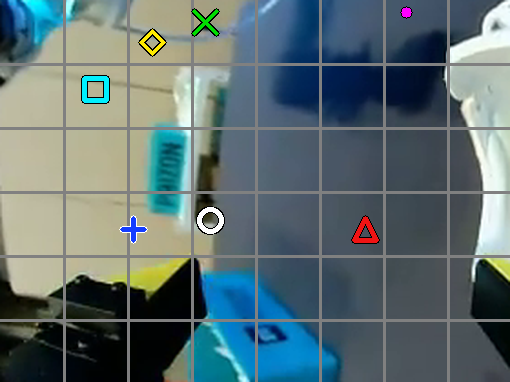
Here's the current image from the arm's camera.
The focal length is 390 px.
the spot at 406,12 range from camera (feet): 1.3
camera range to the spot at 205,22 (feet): 6.7
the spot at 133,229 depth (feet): 8.5
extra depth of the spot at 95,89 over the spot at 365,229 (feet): 5.4
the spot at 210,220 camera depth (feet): 6.4
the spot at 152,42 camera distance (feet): 6.8
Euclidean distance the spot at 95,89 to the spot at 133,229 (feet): 3.2
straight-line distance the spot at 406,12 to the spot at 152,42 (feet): 6.5
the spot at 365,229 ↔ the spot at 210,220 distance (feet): 5.1
